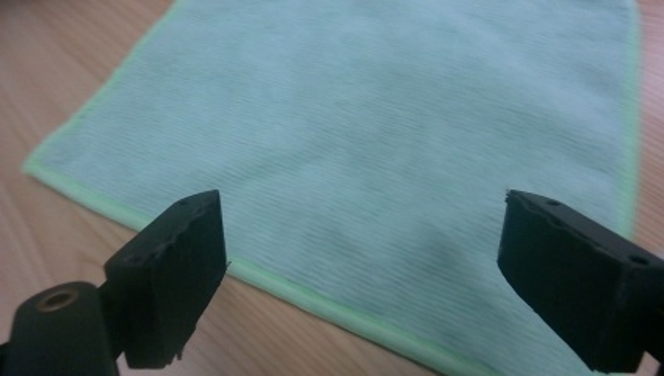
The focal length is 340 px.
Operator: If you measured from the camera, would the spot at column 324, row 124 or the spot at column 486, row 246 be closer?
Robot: the spot at column 486, row 246
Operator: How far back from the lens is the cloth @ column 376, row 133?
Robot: 15.6 cm
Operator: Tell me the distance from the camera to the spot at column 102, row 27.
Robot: 20.8 cm
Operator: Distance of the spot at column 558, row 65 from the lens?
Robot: 16.4 cm
